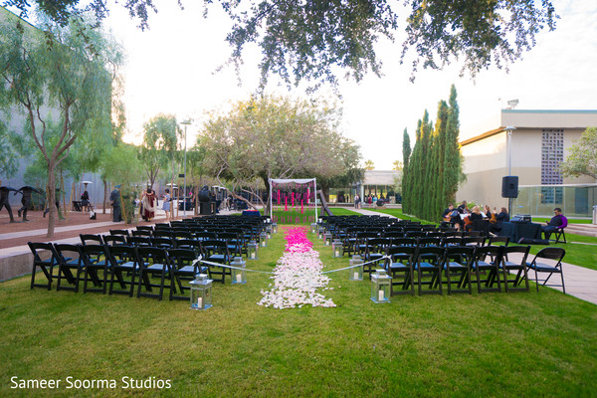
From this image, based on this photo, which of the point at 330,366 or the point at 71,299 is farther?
the point at 71,299

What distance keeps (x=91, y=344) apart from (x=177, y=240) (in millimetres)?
3301

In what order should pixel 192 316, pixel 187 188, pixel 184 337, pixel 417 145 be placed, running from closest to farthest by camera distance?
pixel 184 337, pixel 192 316, pixel 417 145, pixel 187 188

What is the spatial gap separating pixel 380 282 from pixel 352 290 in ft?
2.65

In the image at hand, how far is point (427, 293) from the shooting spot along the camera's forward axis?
17.6 feet

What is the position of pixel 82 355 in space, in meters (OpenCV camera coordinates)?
(-2.08, 1.50, 3.20)

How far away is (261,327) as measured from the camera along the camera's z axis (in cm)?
395

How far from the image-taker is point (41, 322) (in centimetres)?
399

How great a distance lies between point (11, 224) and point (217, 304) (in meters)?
14.4

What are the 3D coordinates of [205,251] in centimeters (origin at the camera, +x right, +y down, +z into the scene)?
(-176, 99, 630)

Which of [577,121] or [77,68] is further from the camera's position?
[577,121]

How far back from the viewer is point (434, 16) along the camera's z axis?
4316mm

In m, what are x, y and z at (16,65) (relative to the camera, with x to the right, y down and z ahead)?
(-7.42, -3.52, 8.78)

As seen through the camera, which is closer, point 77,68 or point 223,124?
point 77,68

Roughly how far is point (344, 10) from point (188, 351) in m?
4.51

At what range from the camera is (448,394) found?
104 inches

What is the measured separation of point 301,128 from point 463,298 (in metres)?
16.6

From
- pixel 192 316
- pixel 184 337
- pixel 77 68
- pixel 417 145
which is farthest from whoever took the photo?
pixel 417 145

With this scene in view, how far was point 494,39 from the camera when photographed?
169 inches

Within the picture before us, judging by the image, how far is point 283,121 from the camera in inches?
768

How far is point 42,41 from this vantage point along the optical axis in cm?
877

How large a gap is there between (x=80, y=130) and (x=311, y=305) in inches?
355

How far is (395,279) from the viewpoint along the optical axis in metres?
6.47
